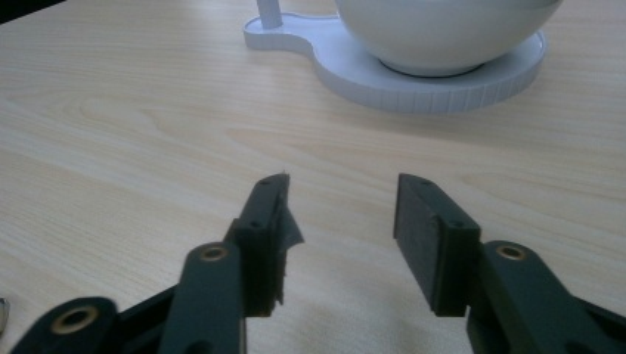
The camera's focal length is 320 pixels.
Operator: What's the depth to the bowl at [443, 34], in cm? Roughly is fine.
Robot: 16 cm
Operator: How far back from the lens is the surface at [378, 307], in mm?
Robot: 119 mm
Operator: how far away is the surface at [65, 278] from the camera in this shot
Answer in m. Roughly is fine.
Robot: 0.14 m
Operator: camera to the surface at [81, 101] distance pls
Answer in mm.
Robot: 266 mm
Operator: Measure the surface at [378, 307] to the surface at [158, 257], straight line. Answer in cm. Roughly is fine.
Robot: 10 cm
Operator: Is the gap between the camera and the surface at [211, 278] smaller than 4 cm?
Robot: no
